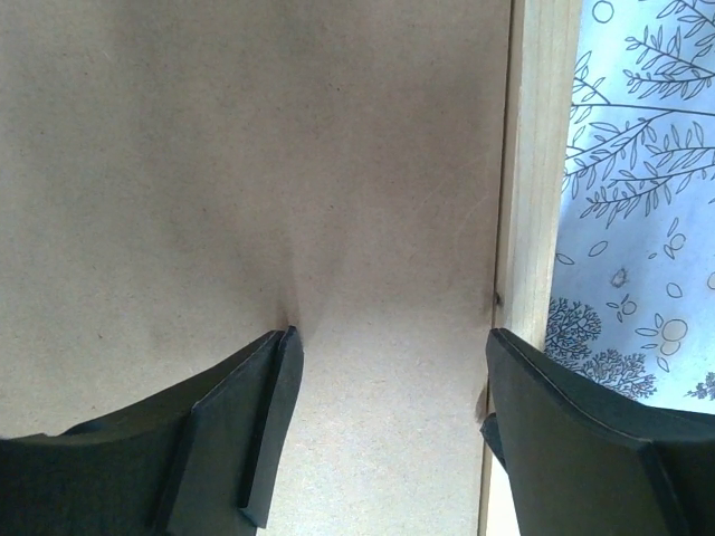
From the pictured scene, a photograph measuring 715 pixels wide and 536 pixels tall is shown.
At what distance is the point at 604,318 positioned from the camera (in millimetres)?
170

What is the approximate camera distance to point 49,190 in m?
0.132

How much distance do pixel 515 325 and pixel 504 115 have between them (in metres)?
0.064

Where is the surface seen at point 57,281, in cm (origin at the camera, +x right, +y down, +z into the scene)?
(-8.5, 0.4, 14.3)

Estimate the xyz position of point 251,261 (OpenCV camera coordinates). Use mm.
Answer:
(-31, -2, 144)

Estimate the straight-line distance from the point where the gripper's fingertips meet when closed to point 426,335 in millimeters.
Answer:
15

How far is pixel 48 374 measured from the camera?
151 millimetres

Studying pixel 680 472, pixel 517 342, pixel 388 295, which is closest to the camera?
pixel 680 472

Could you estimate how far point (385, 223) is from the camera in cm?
14.1

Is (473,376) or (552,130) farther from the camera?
(473,376)

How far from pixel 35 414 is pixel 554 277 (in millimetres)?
173

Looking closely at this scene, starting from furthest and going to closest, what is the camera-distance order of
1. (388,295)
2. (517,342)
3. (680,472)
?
(388,295), (517,342), (680,472)

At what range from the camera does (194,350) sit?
15.4 cm

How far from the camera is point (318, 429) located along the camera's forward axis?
16.8 centimetres

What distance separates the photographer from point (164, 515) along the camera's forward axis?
6.9 centimetres

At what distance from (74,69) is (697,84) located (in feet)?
0.571

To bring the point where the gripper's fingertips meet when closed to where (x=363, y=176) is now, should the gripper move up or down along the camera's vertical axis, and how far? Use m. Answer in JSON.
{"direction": "up", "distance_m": 0.046}

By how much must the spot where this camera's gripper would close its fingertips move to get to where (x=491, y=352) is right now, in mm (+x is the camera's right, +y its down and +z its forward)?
(30, 5, -6)

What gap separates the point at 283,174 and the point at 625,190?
109mm

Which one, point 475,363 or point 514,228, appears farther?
point 475,363

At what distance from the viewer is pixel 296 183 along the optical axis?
13.6 cm

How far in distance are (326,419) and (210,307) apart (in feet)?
0.181

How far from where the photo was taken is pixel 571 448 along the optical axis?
0.251ft

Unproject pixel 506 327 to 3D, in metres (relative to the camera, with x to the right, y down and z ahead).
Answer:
(0.048, 0.019, 0.151)

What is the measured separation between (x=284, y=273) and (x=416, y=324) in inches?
1.78

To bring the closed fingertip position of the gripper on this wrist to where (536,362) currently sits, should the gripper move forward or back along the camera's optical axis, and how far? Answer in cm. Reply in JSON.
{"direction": "back", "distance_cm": 4.2}
